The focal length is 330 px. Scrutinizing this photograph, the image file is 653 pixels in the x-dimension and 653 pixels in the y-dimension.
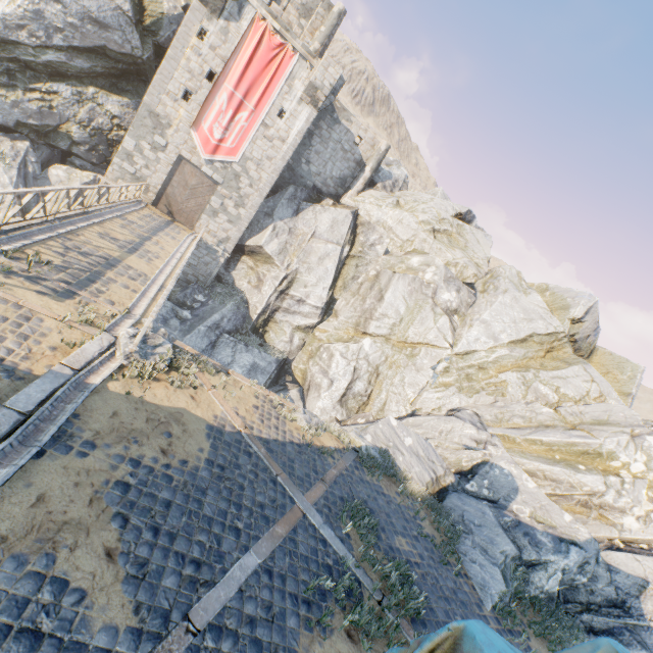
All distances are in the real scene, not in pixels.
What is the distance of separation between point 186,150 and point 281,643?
82.5 ft

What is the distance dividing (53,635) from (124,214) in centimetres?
1804

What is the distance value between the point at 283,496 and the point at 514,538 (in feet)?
29.0

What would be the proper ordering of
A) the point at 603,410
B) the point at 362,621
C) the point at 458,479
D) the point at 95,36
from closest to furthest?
the point at 362,621 → the point at 458,479 → the point at 603,410 → the point at 95,36

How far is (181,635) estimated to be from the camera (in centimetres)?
404

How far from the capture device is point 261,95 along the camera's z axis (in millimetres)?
21438

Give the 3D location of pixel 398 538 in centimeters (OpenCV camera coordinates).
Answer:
(184, 542, 836)

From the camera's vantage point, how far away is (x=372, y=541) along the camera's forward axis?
24.4ft

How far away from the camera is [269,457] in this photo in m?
7.88

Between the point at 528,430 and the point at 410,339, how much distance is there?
8.29 meters

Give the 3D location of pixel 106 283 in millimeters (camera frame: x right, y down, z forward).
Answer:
(-6698, -1321, 9945)

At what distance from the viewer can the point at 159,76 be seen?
65.3 ft

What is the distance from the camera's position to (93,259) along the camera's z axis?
35.1ft

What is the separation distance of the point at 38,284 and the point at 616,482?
20.5 m

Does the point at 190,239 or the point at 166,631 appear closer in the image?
the point at 166,631

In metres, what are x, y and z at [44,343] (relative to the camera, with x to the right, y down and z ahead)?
(-5.85, 0.35, 6.77)

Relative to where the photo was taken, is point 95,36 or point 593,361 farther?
point 593,361

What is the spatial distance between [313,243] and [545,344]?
1772 cm

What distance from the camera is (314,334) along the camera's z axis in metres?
24.8

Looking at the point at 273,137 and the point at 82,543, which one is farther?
the point at 273,137

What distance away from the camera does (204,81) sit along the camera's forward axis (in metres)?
20.5

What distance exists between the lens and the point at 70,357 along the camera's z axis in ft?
21.4

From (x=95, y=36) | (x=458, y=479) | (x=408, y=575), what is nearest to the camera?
(x=408, y=575)
